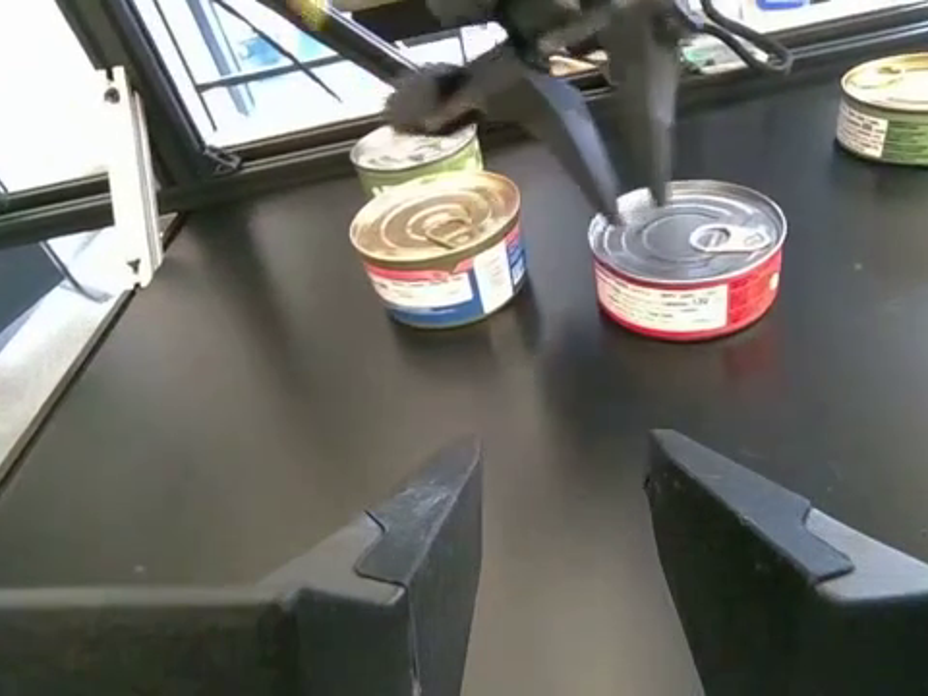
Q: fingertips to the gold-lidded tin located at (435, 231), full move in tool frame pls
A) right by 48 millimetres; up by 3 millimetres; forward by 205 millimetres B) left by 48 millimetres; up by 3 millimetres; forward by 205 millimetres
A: B) left by 48 millimetres; up by 3 millimetres; forward by 205 millimetres
